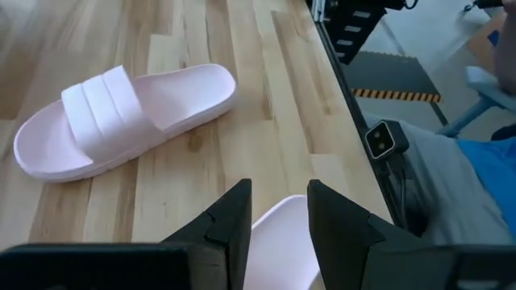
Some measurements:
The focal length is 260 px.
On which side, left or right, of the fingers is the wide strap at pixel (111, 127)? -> left
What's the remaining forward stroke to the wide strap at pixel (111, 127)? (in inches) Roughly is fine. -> about 6 inches
